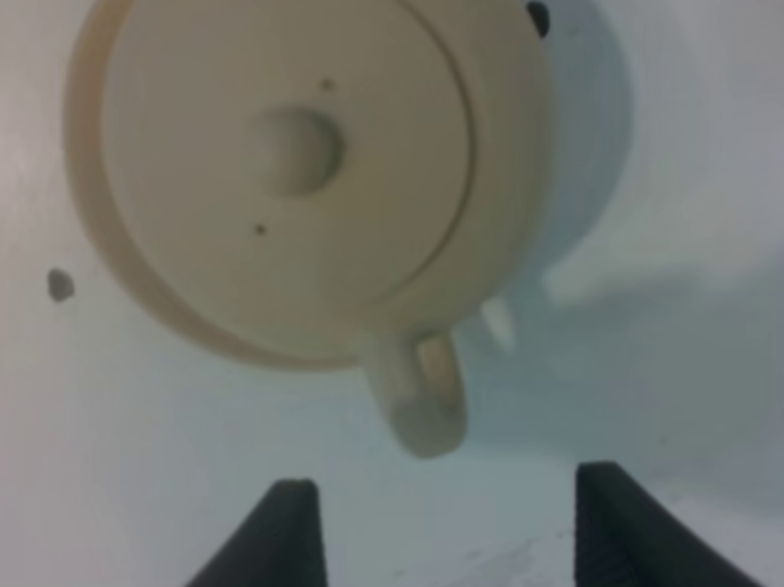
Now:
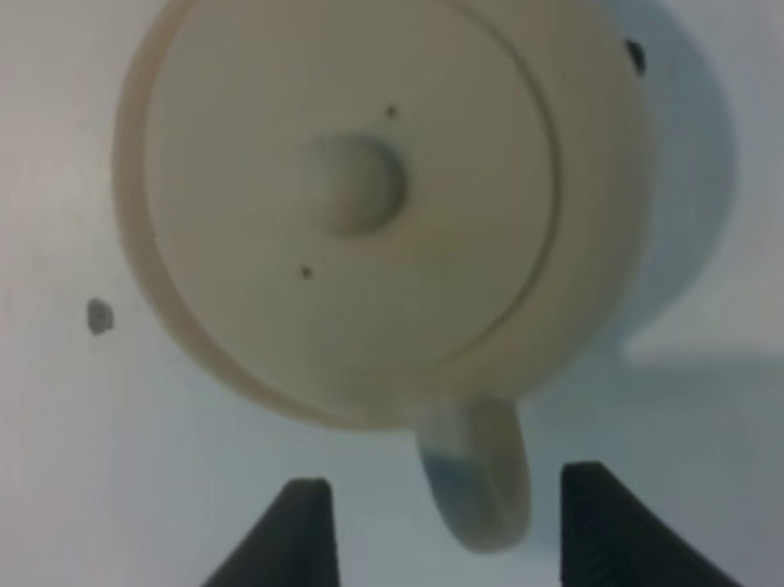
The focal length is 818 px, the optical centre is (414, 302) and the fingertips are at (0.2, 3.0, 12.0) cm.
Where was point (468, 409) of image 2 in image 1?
[408, 335]
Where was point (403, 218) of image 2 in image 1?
[341, 177]
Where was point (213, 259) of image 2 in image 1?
[174, 221]
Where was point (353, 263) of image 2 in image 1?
[303, 215]
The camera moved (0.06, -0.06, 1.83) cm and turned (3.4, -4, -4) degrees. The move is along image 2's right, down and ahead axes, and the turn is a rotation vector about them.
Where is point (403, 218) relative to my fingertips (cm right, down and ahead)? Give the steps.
Match in image 1: (341, 177)
Lens distortion: small
Without the rotation = (341, 177) rotated by (-3.4, 4, 4) degrees = (406, 224)
Shift in y = 224 - 218 = 6 px, too small to triangulate
Depth by eye: about 12.5 cm
Right of the camera = (x - centre x) * depth / focal length = (403 - 414) * 12.5 / 818 = -0.2 cm
Down from the camera = (y - centre y) * depth / focal length = (218 - 302) * 12.5 / 818 = -1.3 cm
From the fingertips = (right, down, depth) - fingertips = (-0.2, -1.3, 12.5) - (0.2, 3.0, 12.0) = (-0.4, -4.3, 0.5) cm
If I closed now, would that point be between the fingertips? no
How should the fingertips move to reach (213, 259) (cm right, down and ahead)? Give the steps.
Match in image 1: (174, 221)
Lens distortion: small
Without the rotation = (174, 221) rotated by (-3.4, 4, 4) degrees = (240, 257)
Shift in x = 240 - 213 = 27 px
Pixels from centre = 240 - 414 = -174 px
Depth = (focal length * move right - pixels from centre * move ahead) / shift = (818 * 0.06 - (-174) * 1.83) / 27 = (49.08 - (-318.42)) / 27 = 367.5 / 27 = 13.6 cm
Right of the camera = (x - centre x) * depth / focal length = (213 - 414) * 13.6 / 818 = -3.3 cm
Down from the camera = (y - centre y) * depth / focal length = (259 - 302) * 13.6 / 818 = -0.7 cm
From the fingertips = (right, down, depth) - fingertips = (-3.3, -0.7, 13.6) - (0.2, 3.0, 12.0) = (-3.5, -3.7, 1.6) cm
If I closed now, would that point be between the fingertips? no
